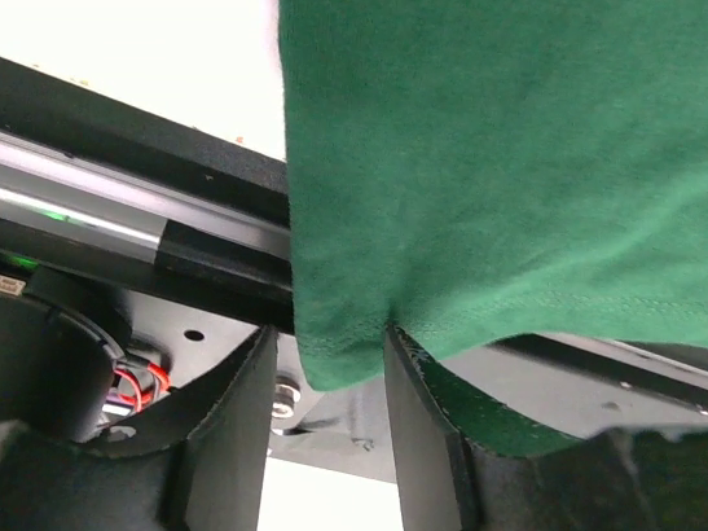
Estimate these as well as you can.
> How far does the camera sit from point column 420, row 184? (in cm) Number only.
11.6
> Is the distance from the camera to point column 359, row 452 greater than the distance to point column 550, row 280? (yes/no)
Yes
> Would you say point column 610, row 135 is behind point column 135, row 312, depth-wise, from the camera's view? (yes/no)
No
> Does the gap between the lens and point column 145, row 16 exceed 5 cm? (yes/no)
Yes
